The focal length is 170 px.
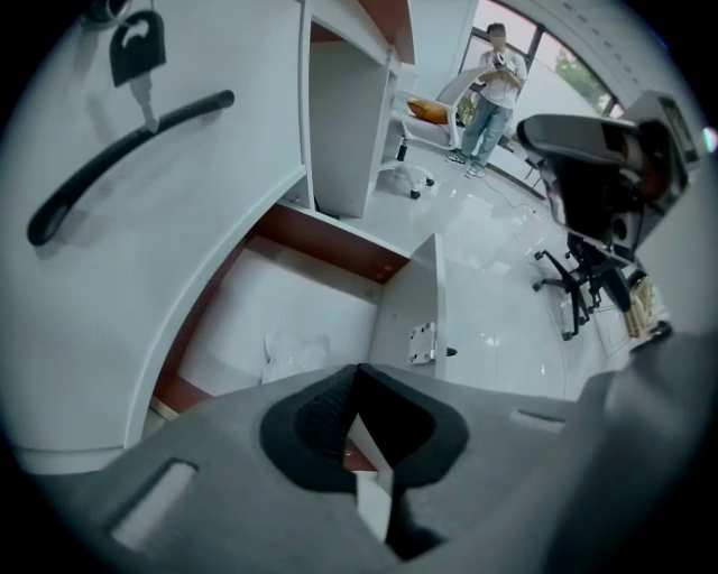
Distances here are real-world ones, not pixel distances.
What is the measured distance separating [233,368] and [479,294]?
926 millimetres

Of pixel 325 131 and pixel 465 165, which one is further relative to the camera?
pixel 465 165

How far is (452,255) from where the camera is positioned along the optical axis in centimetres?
80.7

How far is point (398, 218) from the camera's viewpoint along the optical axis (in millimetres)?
881

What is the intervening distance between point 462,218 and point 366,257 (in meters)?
1.061

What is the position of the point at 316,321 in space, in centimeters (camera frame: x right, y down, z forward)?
(-6.9, 5.9, 27.4)

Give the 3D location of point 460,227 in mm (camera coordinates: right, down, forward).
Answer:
(636, -368, 933)

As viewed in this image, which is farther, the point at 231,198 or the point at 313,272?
the point at 313,272

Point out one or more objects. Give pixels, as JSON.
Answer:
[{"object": "key", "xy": [136, 53]}, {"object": "person", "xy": [491, 80]}]

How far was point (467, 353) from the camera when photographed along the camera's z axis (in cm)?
59.4

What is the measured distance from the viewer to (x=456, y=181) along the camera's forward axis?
50.25 inches

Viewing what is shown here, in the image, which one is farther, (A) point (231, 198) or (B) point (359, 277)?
(B) point (359, 277)

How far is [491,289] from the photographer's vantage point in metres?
0.735

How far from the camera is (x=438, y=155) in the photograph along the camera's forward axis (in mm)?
1569

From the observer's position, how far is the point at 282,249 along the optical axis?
0.308 metres

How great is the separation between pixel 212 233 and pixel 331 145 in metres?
0.665

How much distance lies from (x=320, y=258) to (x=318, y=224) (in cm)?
8.4

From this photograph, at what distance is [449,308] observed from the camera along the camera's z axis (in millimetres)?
668
